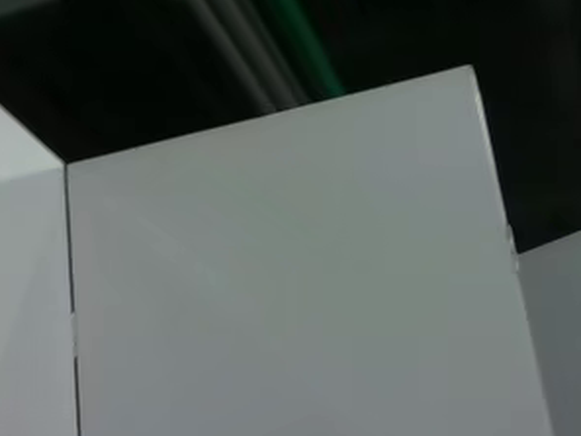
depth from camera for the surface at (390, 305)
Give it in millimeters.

1028 mm.

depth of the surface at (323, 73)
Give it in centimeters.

392.6 cm.

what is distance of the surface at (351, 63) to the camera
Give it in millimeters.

4529 mm.

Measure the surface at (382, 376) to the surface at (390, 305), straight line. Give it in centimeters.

6.2 cm.

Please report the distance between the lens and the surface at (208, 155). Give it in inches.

44.1 in.

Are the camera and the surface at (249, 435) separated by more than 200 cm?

No.

